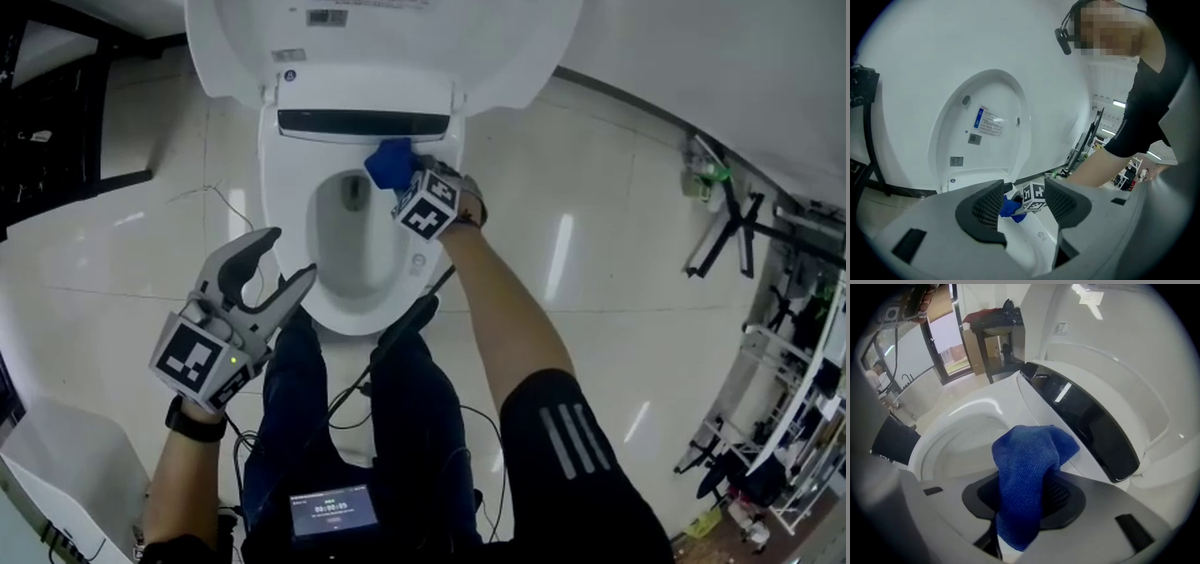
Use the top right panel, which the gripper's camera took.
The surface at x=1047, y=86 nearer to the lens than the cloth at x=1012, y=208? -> No.
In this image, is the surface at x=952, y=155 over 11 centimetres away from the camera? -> Yes.
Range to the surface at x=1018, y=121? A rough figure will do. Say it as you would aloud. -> Forty-seven centimetres.
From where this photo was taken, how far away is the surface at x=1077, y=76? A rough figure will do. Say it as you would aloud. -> Eighty centimetres.
